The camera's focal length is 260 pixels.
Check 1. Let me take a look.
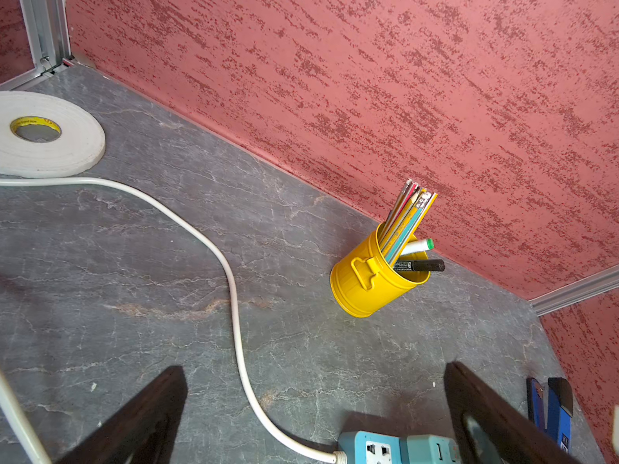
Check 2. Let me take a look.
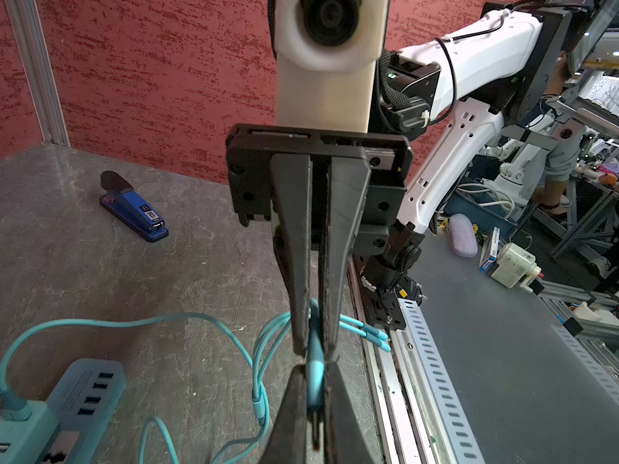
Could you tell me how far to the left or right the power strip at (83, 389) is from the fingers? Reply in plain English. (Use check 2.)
For the fingers to line up with the power strip at (83, 389), the hand should shift 8.9 inches to the left.
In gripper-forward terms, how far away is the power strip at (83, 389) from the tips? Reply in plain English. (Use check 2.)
The remaining forward travel before the fingers are even with the power strip at (83, 389) is 3.9 inches.
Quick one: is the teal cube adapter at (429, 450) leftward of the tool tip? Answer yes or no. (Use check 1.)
no
